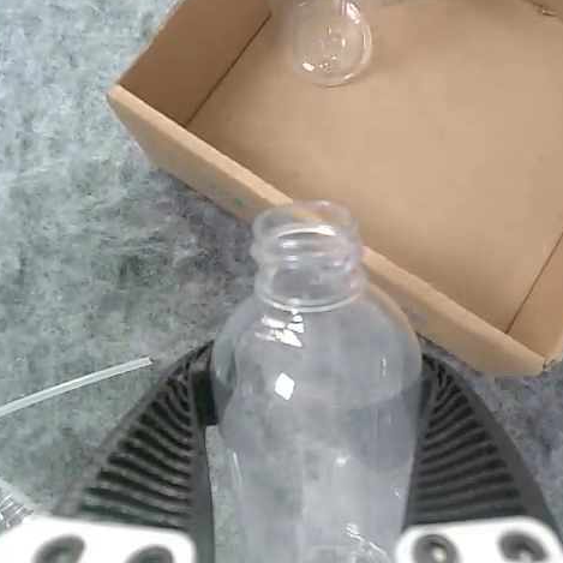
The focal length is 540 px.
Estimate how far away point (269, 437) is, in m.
0.121
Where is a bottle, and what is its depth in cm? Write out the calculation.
Location: (316, 359)
Opposite edges: (214, 382), (419, 382)
Size in pixels = 419 - 214 = 205 px
True size ≈ 4.6 cm
Depth = focal length * true size / size in pixels = 540 * 4.6 / 205 = 12.1 cm
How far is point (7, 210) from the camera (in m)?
0.216
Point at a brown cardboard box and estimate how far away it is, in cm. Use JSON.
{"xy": [497, 145], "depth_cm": 23.0}
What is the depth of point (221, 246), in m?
0.215
